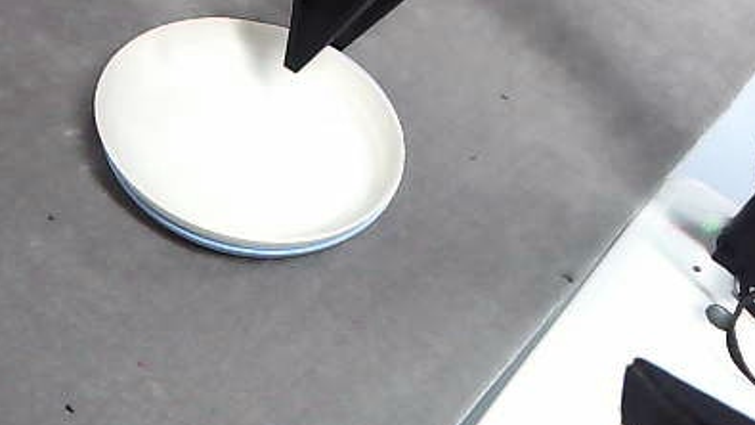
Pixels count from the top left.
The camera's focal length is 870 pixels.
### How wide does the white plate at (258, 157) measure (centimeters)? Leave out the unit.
20.1

